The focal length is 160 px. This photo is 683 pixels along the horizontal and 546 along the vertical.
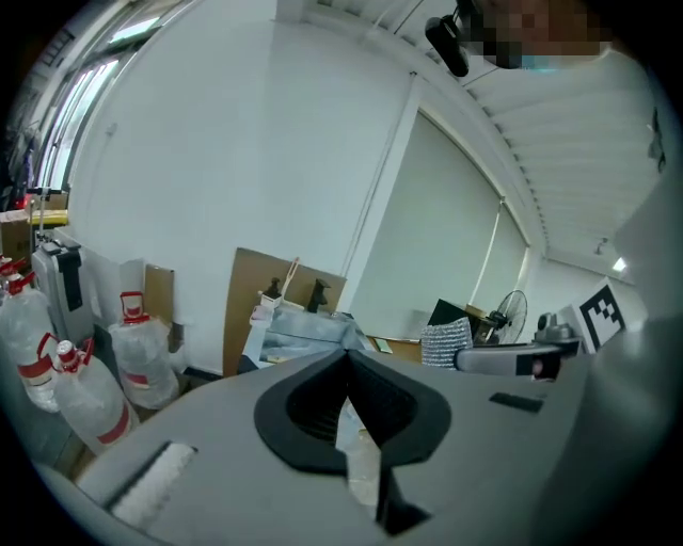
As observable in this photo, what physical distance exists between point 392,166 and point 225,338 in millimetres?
1464

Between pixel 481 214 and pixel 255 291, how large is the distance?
2400mm

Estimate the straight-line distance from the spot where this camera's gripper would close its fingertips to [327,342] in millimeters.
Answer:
794

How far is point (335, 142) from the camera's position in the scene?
2.527 ft

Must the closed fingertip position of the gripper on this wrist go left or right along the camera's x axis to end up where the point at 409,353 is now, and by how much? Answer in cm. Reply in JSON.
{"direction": "right", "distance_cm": 44.7}

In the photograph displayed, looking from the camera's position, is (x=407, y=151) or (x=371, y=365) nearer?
(x=371, y=365)

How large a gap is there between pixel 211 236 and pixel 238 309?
1.379ft

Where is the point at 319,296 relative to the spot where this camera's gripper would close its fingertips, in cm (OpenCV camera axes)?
(-12.6, 7.7, 67.9)

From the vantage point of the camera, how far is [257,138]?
64.0 centimetres

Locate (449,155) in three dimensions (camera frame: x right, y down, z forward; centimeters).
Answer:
(104.5, -114.1, 121.0)

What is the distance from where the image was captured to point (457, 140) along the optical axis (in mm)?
1159

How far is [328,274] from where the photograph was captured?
35.39 inches

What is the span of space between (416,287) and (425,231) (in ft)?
1.668

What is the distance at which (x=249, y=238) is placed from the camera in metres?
0.750

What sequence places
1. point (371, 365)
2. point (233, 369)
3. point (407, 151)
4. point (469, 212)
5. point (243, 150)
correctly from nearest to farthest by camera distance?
point (371, 365)
point (243, 150)
point (233, 369)
point (407, 151)
point (469, 212)

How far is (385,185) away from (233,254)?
94.9cm

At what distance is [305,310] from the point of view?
2.649 ft

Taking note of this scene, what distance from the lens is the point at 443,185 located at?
1.253 metres

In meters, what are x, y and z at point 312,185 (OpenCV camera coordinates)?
(-0.167, -0.460, 0.793)

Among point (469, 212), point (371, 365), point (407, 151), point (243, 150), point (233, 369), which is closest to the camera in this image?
point (371, 365)

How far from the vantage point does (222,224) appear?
2.265ft

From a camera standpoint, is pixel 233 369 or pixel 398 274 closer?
pixel 233 369

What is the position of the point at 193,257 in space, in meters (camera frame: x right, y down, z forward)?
(-0.790, -0.071, 0.670)

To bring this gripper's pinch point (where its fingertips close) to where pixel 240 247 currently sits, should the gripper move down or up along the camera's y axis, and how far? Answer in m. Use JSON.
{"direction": "up", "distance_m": 0.172}

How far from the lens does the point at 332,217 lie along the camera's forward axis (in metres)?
0.866

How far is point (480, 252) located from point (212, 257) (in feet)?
8.545

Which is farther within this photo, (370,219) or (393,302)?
(393,302)
